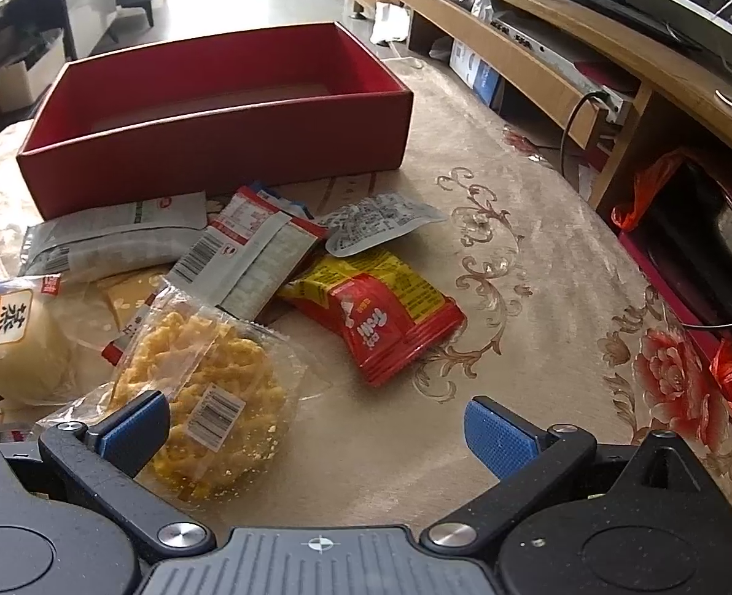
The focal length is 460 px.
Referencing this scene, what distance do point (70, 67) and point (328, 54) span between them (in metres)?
0.25

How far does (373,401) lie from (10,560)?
0.19 meters

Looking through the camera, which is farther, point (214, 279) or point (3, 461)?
point (214, 279)

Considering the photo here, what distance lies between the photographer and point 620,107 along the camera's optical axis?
1.384 ft

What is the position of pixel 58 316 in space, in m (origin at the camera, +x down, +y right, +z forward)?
(0.012, -0.180, 0.227)

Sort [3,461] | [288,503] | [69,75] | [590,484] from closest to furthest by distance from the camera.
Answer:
[3,461]
[590,484]
[288,503]
[69,75]

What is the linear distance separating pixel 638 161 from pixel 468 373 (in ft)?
1.30

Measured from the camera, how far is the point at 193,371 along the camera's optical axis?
18.0 cm

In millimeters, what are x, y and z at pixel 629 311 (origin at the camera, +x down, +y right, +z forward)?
(9, 181, 278)

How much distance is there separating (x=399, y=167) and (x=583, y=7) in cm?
50.6

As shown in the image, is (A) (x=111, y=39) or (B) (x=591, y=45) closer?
(B) (x=591, y=45)

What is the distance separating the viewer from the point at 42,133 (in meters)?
0.26

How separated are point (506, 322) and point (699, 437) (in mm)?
153

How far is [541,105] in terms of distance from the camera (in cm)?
50.5

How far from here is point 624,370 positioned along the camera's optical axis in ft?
0.81

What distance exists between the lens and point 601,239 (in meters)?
0.32

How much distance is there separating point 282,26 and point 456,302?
1.021 ft

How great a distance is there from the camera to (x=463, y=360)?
0.24 meters

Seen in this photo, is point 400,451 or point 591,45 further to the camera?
point 591,45

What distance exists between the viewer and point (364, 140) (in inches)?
12.30

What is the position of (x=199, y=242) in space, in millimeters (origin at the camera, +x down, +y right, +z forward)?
(-31, -91, 240)

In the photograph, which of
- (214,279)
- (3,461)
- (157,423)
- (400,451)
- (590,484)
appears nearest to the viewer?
(3,461)

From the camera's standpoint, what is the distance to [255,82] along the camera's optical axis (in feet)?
1.33
